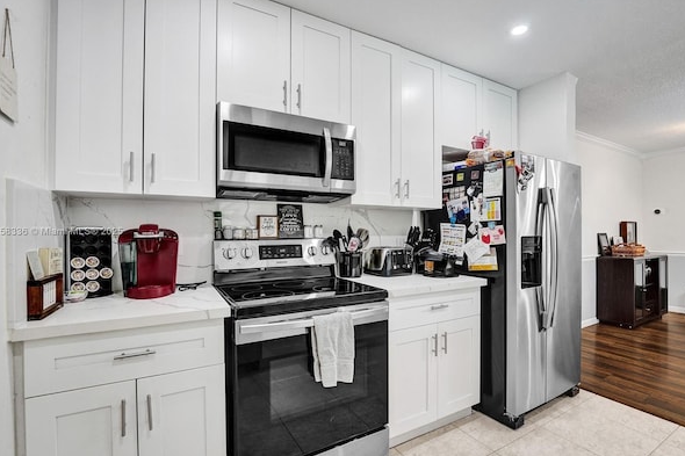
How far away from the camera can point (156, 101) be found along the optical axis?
1.61m

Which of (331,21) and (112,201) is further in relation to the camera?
(331,21)

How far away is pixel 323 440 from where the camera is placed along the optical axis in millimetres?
1561

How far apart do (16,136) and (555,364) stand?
10.1 ft

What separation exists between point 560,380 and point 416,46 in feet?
8.32

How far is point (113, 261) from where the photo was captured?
1738 millimetres

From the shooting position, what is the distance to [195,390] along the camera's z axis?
133 centimetres

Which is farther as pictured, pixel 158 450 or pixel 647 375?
pixel 647 375

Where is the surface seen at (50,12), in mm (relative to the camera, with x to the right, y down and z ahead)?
(-1223, -905, 1446)

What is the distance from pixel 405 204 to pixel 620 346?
316cm

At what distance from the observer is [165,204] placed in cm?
187

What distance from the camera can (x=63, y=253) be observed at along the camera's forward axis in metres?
1.58

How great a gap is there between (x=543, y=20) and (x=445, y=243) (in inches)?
59.4

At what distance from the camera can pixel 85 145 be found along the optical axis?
1.48 metres

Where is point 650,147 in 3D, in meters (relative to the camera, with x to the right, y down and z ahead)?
(4.73, -1.23, 5.17)

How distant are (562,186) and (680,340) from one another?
9.99 feet

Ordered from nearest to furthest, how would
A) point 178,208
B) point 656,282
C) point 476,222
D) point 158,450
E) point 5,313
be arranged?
point 5,313, point 158,450, point 178,208, point 476,222, point 656,282

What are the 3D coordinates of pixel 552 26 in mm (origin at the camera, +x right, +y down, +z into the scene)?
(1307, -1260, 2116)

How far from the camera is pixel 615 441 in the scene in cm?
195

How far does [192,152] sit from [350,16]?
124cm

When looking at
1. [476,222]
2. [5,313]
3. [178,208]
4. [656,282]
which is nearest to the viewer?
[5,313]

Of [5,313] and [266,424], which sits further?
[266,424]

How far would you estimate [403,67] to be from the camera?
7.76ft
